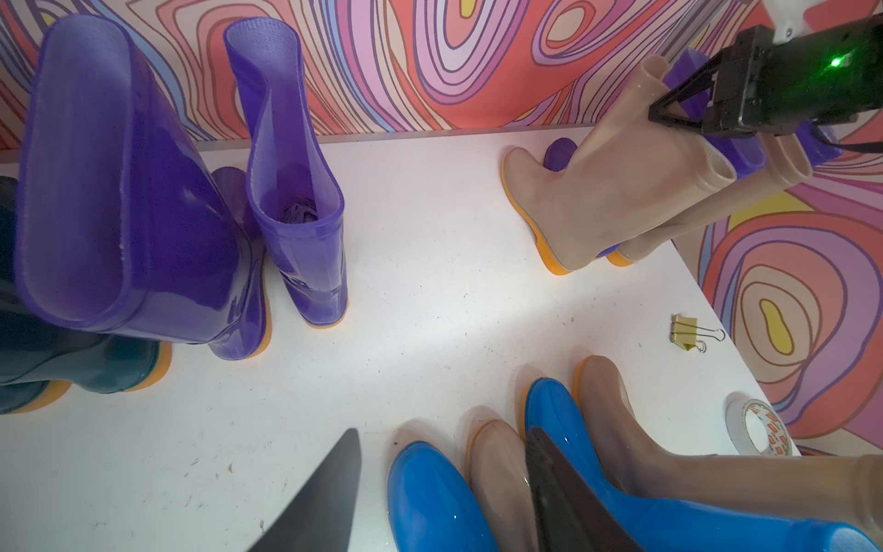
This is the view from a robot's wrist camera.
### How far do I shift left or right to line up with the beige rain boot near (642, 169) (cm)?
Right by 22.7 centimetres

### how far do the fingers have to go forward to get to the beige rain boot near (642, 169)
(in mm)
301 millimetres

